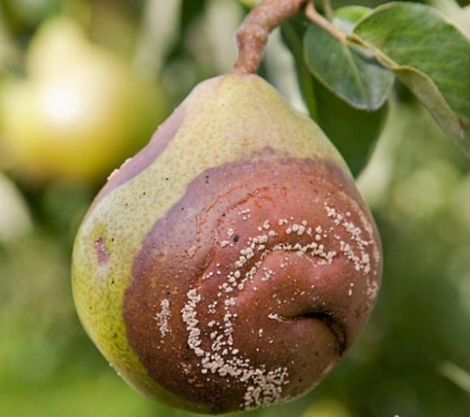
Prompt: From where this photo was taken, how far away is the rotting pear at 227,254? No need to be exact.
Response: 362 millimetres.

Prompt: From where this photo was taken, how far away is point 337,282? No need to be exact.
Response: 371 millimetres.

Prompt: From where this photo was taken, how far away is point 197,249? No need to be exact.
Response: 362 millimetres.

